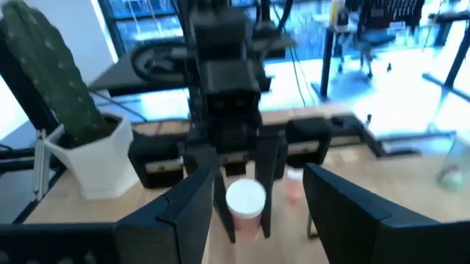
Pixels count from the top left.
Along where the gripper points, the separation between its tips and the capped bottle @ (246, 199) is 3.8 cm.
The arm's lateral step to align the jaws with the capped bottle @ (246, 199) is 0.6 cm to the left.
To aim directly at the capped bottle @ (246, 199), the end effector must shift, in its own camera frame, down.
